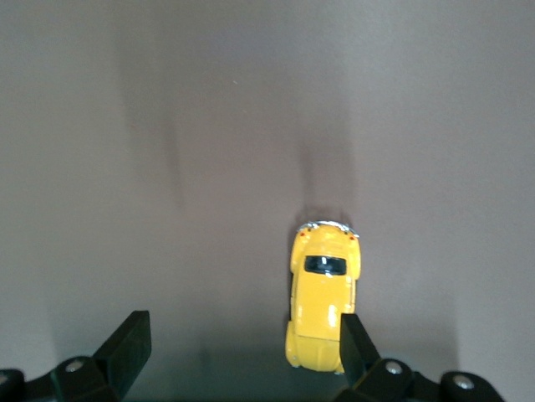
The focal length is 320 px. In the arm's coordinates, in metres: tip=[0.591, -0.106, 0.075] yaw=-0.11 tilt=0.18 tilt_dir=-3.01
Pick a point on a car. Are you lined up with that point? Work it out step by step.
Car: at (322, 298)
Where the gripper would land: (272, 266)
Offset right in the picture ≈ 0.036 m
Offset up in the picture ≈ -0.008 m
Picture right, in the arm's axes = (cos(yaw), sin(yaw)) = (cos(-0.11), sin(-0.11)) = (0.994, -0.110)
Picture up, in the arm's axes = (-sin(yaw), cos(yaw)) = (0.110, 0.994)
Move = offset right × picture right + offset up × picture up = 0.036 × (0.994, -0.110) + (-0.008) × (0.110, 0.994) = (0.035, -0.012) m
New position = tip + move = (0.591, -0.106) + (0.035, -0.012) = (0.626, -0.118) m
Distance to move = √(0.035² + (-0.012)²) = 0.037 m
Lined up (within 0.02 m)? 0.037 ≥ 0.02, so no
